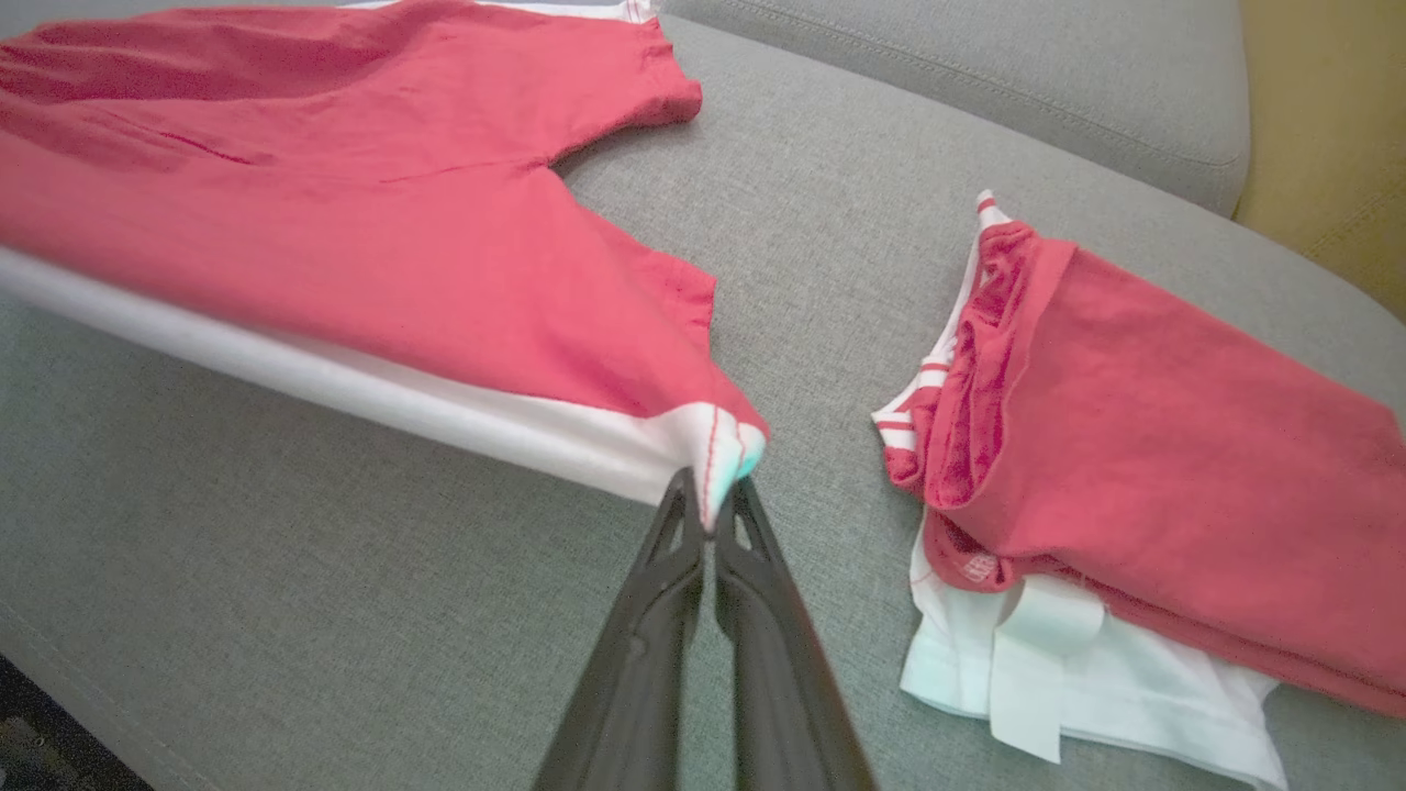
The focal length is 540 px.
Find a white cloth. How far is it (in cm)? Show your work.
Pixel: (1053, 669)
Edge pixels: (921, 617), (1281, 761)
Apparent span = sqrt((1281 - 921)^2 + (761 - 617)^2) = 388 px
Actual span: about 11.9 cm
Distance = focal length * actual span / apparent span = 540 * 11.9 / 388 = 16.6 cm
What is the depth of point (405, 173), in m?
0.229
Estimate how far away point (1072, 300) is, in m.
0.196
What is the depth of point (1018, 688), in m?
0.167
